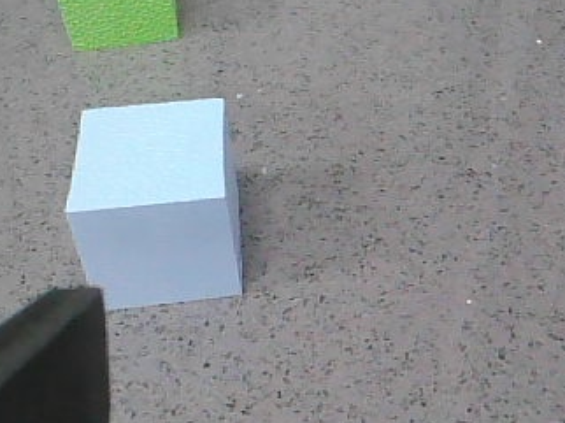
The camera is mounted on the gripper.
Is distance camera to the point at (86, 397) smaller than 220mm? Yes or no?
Yes
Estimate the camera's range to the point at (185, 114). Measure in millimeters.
362mm
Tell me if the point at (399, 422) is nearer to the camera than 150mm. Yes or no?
No
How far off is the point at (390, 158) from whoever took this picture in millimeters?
422mm
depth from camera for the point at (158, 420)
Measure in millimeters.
335mm
